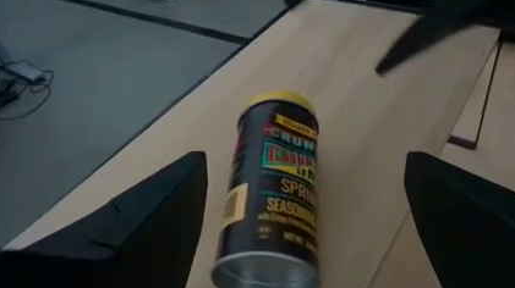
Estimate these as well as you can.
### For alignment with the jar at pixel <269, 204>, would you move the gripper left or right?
Left for the jar at pixel <269, 204>.

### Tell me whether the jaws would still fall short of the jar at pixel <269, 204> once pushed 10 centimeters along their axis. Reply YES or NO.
NO

